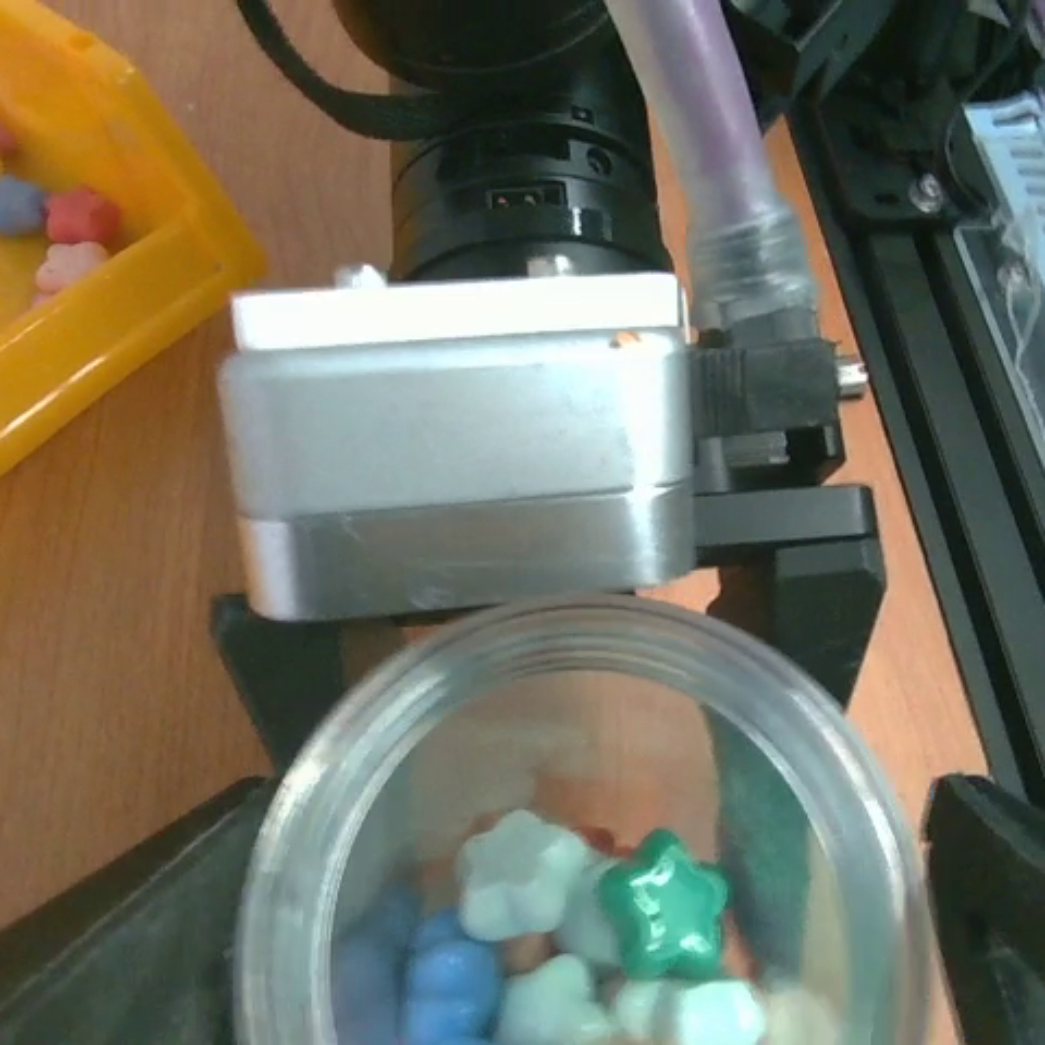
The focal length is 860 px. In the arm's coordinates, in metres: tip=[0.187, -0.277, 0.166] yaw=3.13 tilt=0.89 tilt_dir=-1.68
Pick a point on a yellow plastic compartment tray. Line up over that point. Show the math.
Yellow plastic compartment tray: at (9, 369)
Spot straight below the gripper: (550, 893)
Gap right in the image ≈ -0.158 m
Gap up in the image ≈ 0.133 m
Image right, in the arm's axes = (cos(yaw), sin(yaw)) = (cos(3.13), sin(3.13)) = (-1.000, 0.012)
Image up, in the arm's axes = (-sin(yaw), cos(yaw)) = (-0.012, -1.000)
Move = gap right * image right + gap up * image up = -0.158 * (-1.000, 0.012) + 0.133 * (-0.012, -1.000) = (0.156, -0.135) m
Goal = tip + move = (0.187, -0.277) + (0.156, -0.135) = (0.343, -0.412) m
Distance to move = sqrt(0.156^2 + (-0.135)^2) = 0.206 m
Lined up before moving (within 0.02 m)? 0.206 >= 0.02, so no
